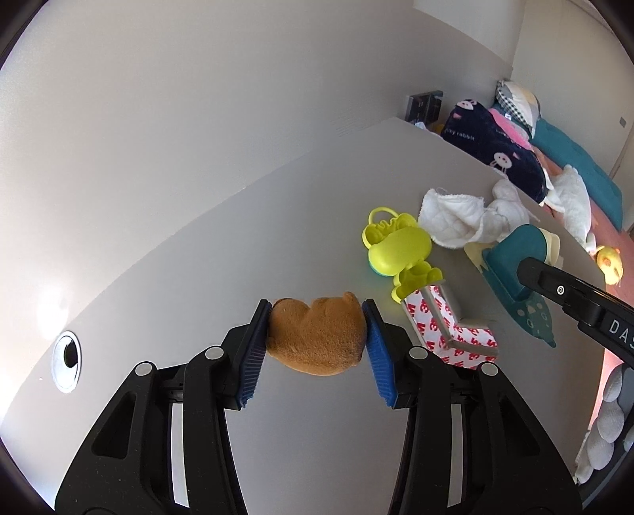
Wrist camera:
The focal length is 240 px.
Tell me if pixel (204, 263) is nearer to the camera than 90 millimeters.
no
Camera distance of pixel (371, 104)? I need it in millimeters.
Looks like 316 millimeters.
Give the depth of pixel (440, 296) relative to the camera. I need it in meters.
About 0.140 meters.
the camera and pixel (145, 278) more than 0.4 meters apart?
no
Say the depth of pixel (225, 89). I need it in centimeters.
It's 16.4 centimeters away.
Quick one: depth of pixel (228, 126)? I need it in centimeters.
I'd say 19.1 centimeters.
